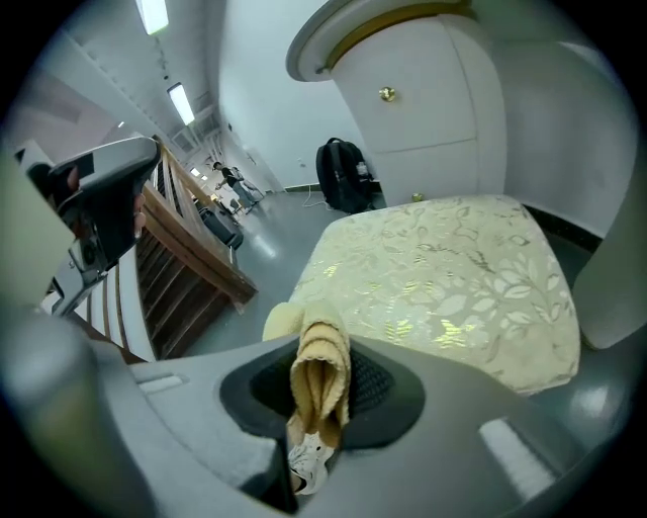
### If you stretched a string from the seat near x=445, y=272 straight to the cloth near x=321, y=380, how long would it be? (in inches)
approximately 5.5 inches

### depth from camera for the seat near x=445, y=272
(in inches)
approximately 4.9 inches

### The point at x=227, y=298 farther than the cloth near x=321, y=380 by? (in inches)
approximately 39.2 inches

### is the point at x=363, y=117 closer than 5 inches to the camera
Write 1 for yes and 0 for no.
0

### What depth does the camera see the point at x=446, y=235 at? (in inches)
approximately 5.8 inches

